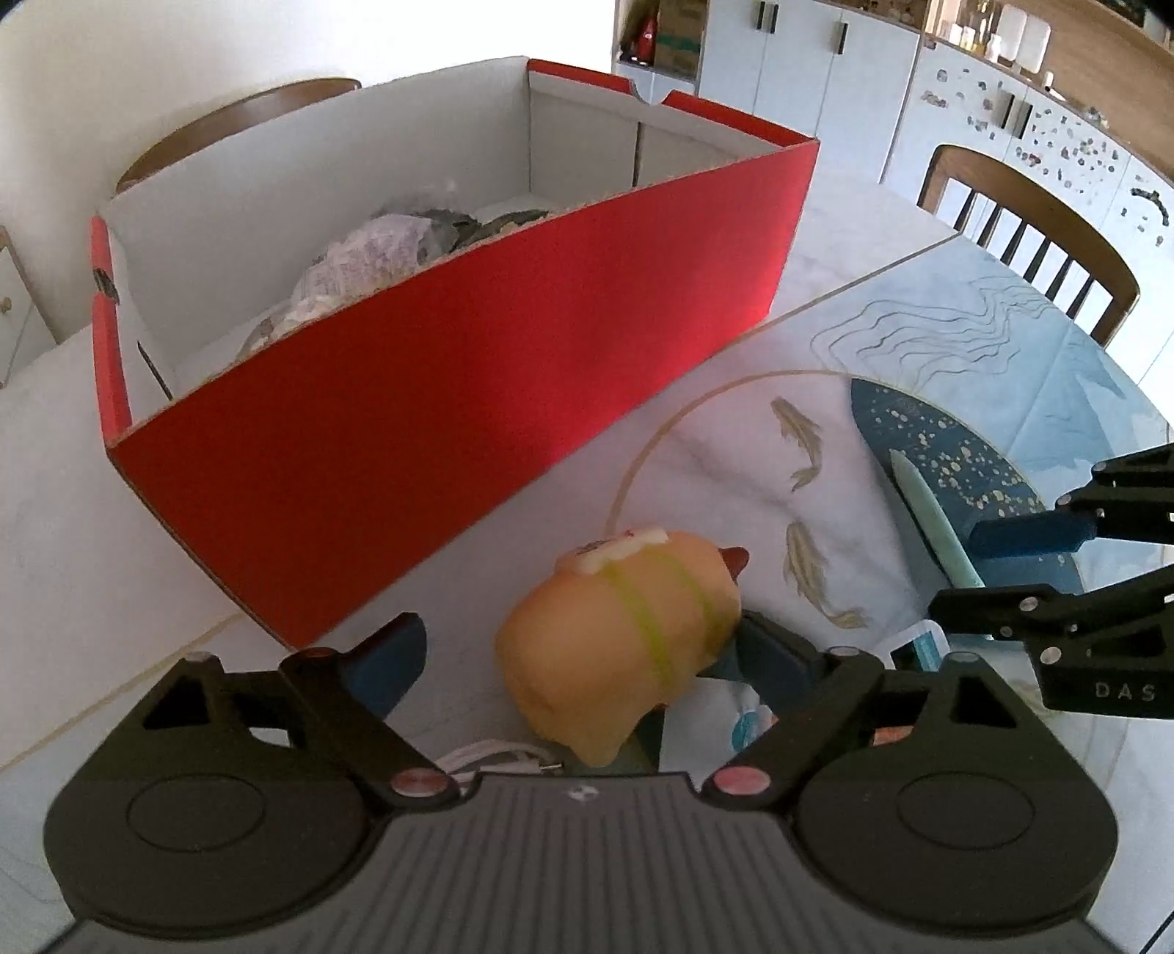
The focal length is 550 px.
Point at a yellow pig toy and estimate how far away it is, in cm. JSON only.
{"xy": [624, 632], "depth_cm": 12.8}
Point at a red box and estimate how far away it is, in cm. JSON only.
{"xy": [441, 412], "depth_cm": 14.3}
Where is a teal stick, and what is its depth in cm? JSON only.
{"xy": [932, 514], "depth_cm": 20.0}
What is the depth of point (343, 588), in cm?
16.1
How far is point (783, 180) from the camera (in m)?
0.190
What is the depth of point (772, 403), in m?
0.243
